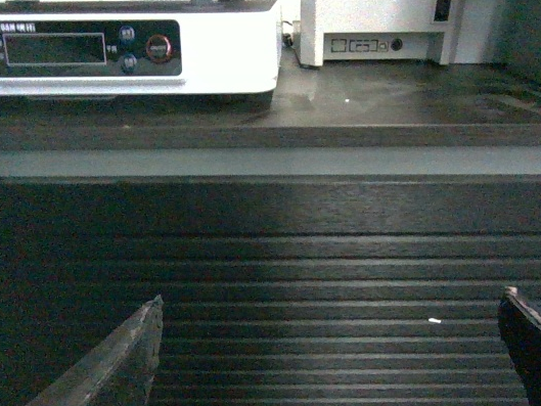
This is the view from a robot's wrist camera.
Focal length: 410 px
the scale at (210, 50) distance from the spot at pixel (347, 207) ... 0.150m.
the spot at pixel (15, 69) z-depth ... 0.304m.
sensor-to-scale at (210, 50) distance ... 0.299m.
